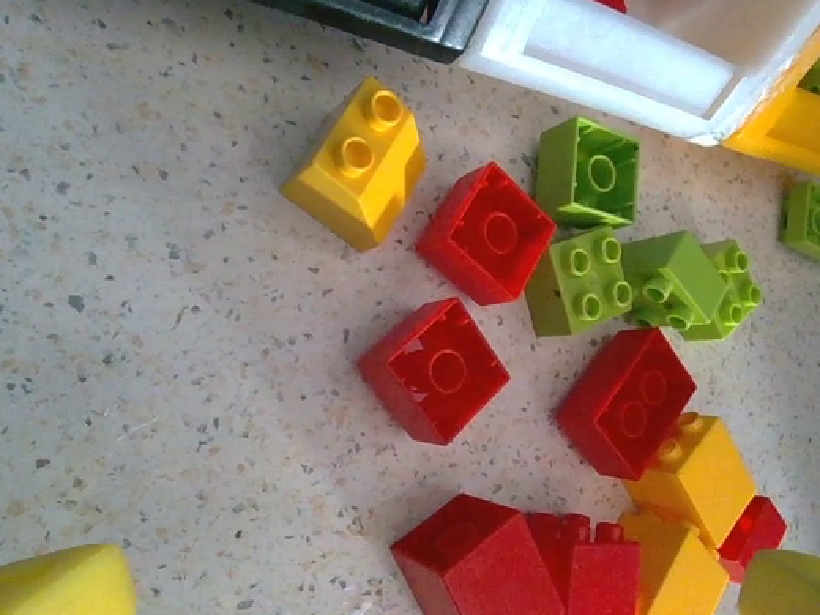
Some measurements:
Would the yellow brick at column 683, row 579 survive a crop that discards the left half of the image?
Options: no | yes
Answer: yes
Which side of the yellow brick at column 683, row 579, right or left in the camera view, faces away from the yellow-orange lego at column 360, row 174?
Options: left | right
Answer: right
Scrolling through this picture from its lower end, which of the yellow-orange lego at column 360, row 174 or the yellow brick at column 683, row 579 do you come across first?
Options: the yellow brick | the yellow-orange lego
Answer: the yellow brick
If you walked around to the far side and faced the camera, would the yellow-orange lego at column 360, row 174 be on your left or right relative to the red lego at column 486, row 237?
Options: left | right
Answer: right
